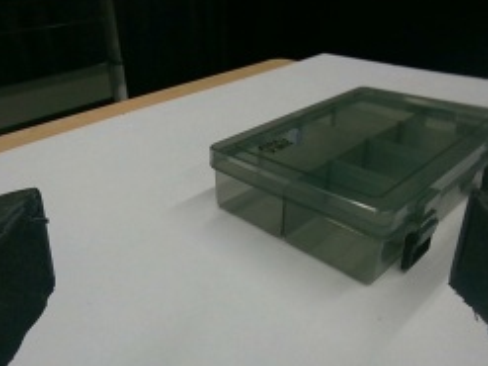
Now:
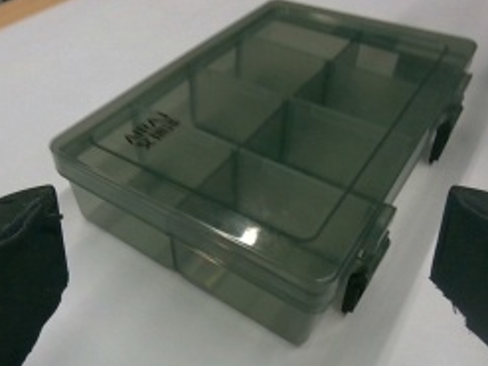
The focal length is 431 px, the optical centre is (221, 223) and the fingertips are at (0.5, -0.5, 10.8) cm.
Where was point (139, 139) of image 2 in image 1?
[267, 148]
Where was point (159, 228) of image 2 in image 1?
[277, 195]
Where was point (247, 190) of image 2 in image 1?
[337, 179]
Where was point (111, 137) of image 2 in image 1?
[250, 147]
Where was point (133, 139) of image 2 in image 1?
[263, 148]
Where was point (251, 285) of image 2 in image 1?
[336, 222]
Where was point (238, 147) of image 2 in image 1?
[332, 158]
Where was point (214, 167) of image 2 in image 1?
[317, 165]
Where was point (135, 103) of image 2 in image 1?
[264, 133]
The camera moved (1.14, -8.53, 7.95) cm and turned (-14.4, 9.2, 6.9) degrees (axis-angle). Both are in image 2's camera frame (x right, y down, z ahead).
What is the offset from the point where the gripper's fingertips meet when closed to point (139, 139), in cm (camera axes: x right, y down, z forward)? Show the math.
Match in image 1: (267, 148)
Lens distortion: small
Without the rotation = (267, 148) rotated by (14.4, -9.2, -6.9) degrees = (181, 28)
Parallax in y = 28 − 139 = -111 px
Pixels from centre = 28 − 223 = -195 px
Depth = (focal length × move down − pixels from centre × move ahead) ÷ parallax = (431 × (-8.53) − (-195) × 7.95) ÷ (-111) = (-3676.43 − (-1550.25)) ÷ (-111) = -2126.18 ÷ (-111) = 19.2 cm
Right of the camera = (x − centre x) × depth ÷ focal length = (139 − 221) × 19.2 ÷ 431 = -3.7 cm
Down from the camera = (y − centre y) × depth ÷ focal length = (139 − 223) × 19.2 ÷ 431 = -3.7 cm
Offset = (right, down, depth) − fingertips = (-3.7, -3.7, 19.2) − (0.5, -0.5, 10.8) = (-4.2, -3.2, 8.4) cm
Is that point where the fingertips would close? no
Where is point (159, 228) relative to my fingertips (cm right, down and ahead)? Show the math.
Match in image 1: (277, 195)
Lens distortion: small
Without the rotation = (277, 195) rotated by (14.4, -9.2, -6.9) degrees = (198, 80)
Parallax in y = 80 − 228 = -148 px
Pixels from centre = 80 − 223 = -143 px
Depth = (focal length × move down − pixels from centre × move ahead) ÷ parallax = (431 × (-8.53) − (-143) × 7.95) ÷ (-148) = (-3676.43 − (-1136.85)) ÷ (-148) = -2539.58 ÷ (-148) = 17.2 cm
Right of the camera = (x − centre x) × depth ÷ focal length = (159 − 221) × 17.2 ÷ 431 = -2.5 cm
Down from the camera = (y − centre y) × depth ÷ focal length = (228 − 223) × 17.2 ÷ 431 = 0.2 cm
Offset = (right, down, depth) − fingertips = (-2.5, 0.2, 17.2) − (0.5, -0.5, 10.8) = (-3.0, 0.7, 6.4) cm
Is that point where the fingertips would close? no
